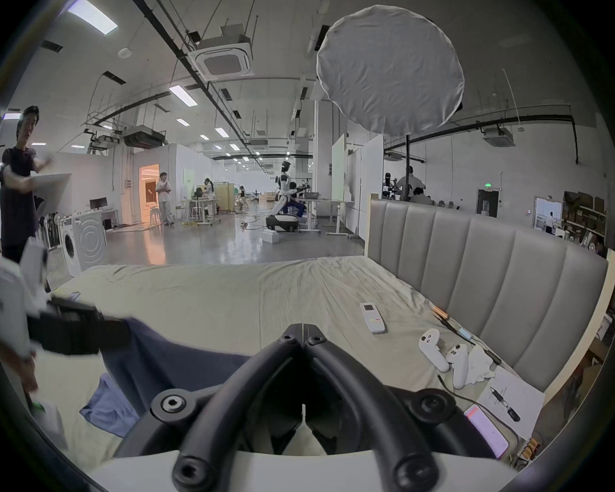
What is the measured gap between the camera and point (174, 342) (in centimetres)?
38.9

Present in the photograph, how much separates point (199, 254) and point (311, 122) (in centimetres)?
624.5

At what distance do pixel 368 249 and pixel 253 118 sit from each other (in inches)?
309.94

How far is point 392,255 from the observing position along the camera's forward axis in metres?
0.84

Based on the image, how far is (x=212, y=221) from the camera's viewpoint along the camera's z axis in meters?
5.17

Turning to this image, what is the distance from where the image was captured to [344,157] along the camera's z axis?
3.64m

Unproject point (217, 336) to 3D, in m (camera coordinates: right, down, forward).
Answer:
(-0.248, 0.251, 0.442)

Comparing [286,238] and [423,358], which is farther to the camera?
[286,238]

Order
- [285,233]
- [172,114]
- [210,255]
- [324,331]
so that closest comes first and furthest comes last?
[324,331] < [210,255] < [285,233] < [172,114]

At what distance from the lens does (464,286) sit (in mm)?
447

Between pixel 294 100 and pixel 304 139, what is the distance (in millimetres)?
1640

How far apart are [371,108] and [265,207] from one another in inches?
234.58

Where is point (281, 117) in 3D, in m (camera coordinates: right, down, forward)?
(-1.010, -5.134, 6.392)

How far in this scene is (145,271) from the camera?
0.78 meters

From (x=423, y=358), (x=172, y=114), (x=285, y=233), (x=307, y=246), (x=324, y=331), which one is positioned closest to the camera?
(x=423, y=358)

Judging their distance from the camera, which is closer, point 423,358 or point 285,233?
point 423,358

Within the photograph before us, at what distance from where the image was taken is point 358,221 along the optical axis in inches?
139.20

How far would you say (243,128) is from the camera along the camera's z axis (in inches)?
262.05

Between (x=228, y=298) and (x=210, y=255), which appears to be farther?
(x=210, y=255)

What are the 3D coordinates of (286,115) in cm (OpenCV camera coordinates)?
(-81.6, -516.4, 631.2)

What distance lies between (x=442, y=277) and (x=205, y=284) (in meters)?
0.93

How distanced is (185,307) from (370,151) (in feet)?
10.33

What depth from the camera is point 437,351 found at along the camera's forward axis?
348 mm
